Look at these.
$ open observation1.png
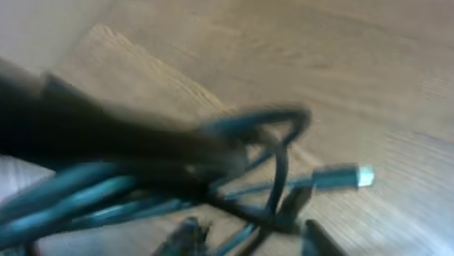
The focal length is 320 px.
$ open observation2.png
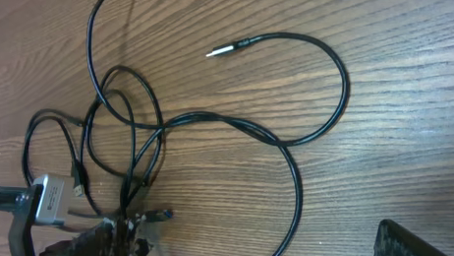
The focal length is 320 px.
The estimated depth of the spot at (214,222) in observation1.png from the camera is 40 centimeters.
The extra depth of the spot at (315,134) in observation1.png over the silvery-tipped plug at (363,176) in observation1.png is 5 centimeters.
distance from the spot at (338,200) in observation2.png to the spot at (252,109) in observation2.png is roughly 11 centimeters
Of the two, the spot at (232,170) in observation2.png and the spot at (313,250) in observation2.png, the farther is the spot at (232,170) in observation2.png.
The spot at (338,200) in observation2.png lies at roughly 25 centimeters from the camera.
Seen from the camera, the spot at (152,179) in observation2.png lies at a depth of 37 centimeters.
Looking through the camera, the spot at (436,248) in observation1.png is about 28 centimeters away.
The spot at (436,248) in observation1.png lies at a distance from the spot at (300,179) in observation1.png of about 15 centimeters.
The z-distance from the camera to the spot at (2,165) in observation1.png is 72 centimeters.
